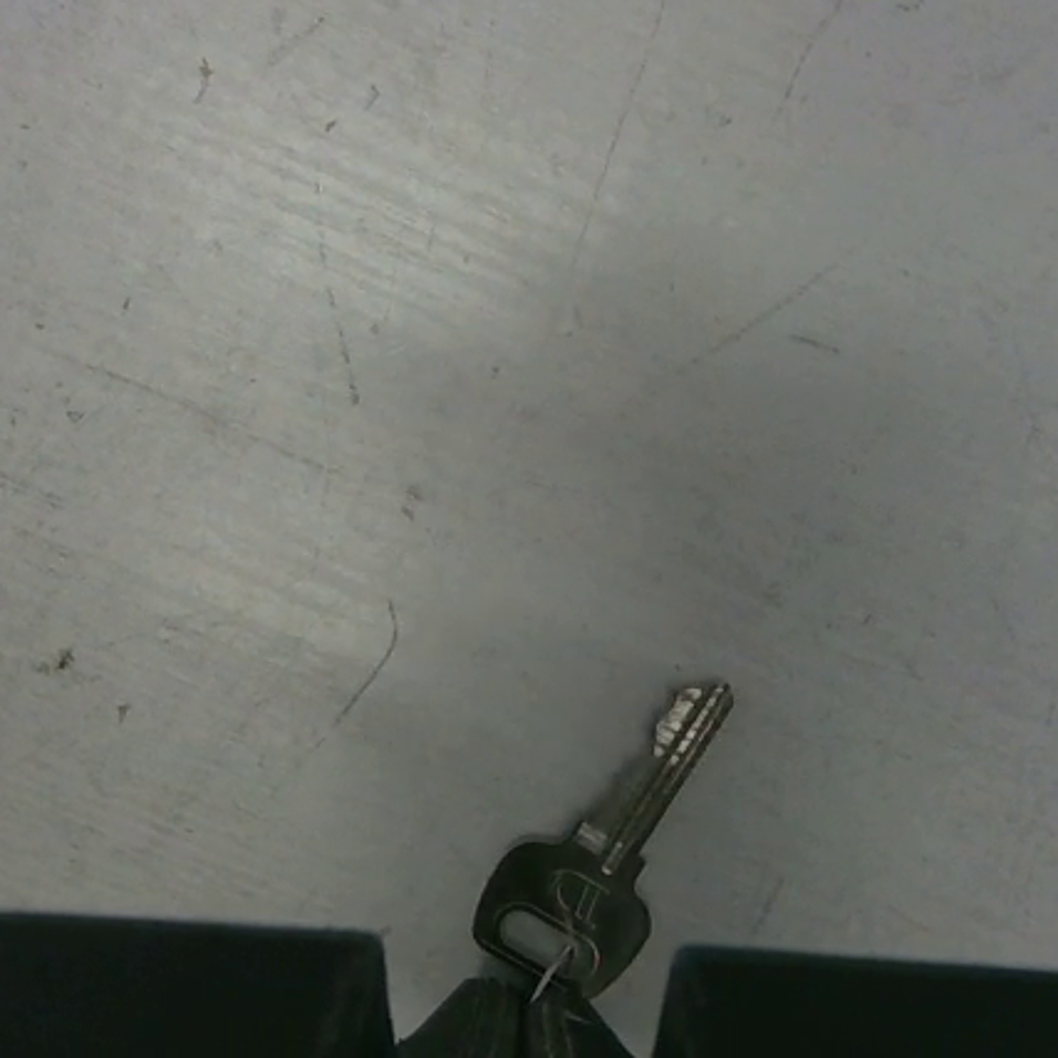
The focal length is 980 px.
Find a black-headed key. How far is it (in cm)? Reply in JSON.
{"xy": [563, 915], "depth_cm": 13.1}
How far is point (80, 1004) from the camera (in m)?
0.035
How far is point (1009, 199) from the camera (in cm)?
11.6
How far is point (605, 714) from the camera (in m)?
0.132
